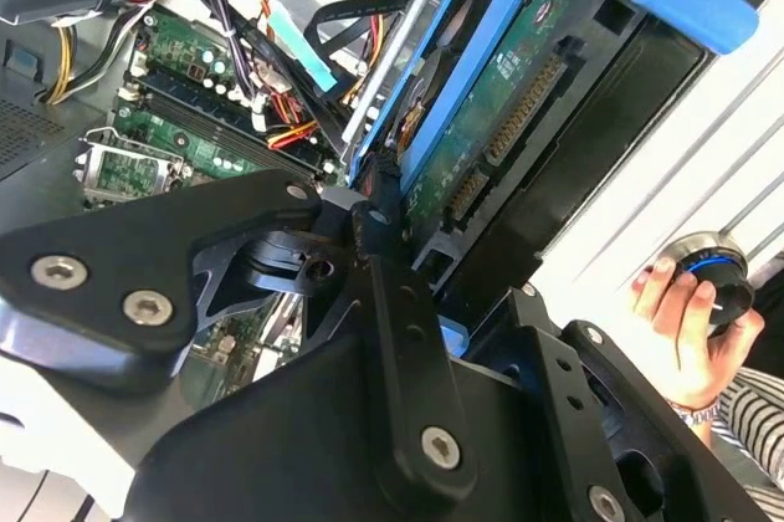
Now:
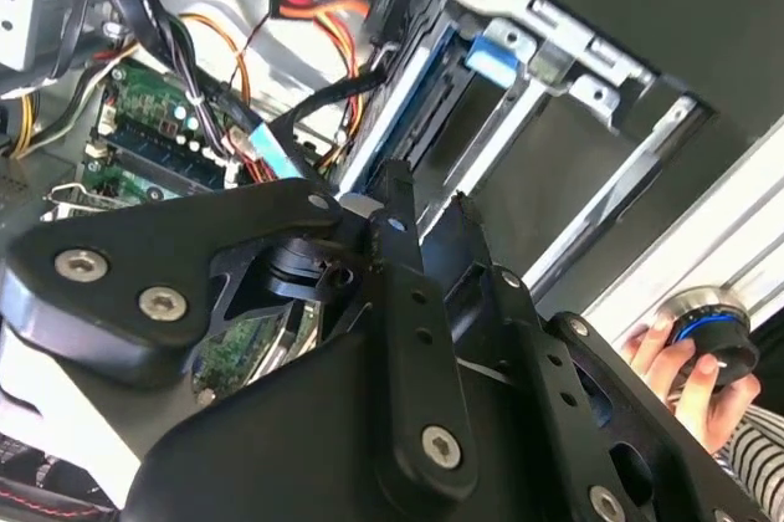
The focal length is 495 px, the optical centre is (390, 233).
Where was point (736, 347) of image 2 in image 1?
[733, 285]
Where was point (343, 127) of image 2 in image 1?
[364, 58]
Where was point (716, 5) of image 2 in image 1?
out of view
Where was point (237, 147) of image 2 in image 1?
[265, 80]
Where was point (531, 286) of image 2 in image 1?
hidden
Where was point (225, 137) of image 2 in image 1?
[253, 72]
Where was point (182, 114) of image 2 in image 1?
[209, 59]
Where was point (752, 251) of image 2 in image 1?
[748, 197]
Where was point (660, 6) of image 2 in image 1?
out of view
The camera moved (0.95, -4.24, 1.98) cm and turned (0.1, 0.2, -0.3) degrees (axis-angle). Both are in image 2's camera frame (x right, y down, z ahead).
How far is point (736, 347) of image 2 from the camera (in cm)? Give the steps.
In image 1: (733, 285)
Lens distortion: small
Corrected for the turn = (733, 285) rotated by (-0.1, -0.2, 0.3) degrees = (730, 288)
Shift in y = 288 - 347 = -59 px
Pixels from centre = 288 - 233 = 55 px
Depth = (focal length * move down - pixels from centre * move ahead) / shift = (495 * (-4.24) - 55 * 1.98) / (-59) = (-2098.8 - 108.9) / (-59) = -2207.7 / (-59) = 37.4 cm
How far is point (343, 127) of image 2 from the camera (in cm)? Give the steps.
In image 1: (364, 58)
Lens distortion: small
Corrected for the turn = (364, 58) rotated by (-0.1, -0.2, 0.3) degrees = (363, 59)
Shift in y = 59 - 127 = -68 px
Pixels from centre = 59 - 233 = -174 px
Depth = (focal length * move down - pixels from centre * move ahead) / shift = (495 * (-4.24) - (-174) * 1.98) / (-68) = (-2098.8 - (-344.52)) / (-68) = -1754.28 / (-68) = 25.8 cm
